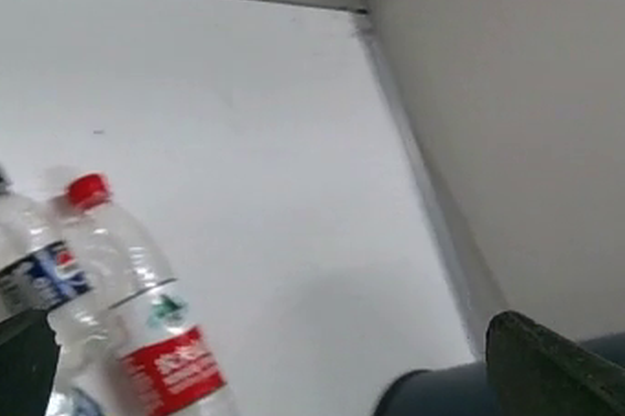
Input: Is the blue-and-white label at <41, 281> left or right of the robot hand?
Output: left
Input: fingertips—the bottle at <154, 338> distance?
Output: 384 mm
Input: Tell me the along-axis distance from the gripper's tips to the blue-and-white label at <41, 281>.
Output: 198 mm
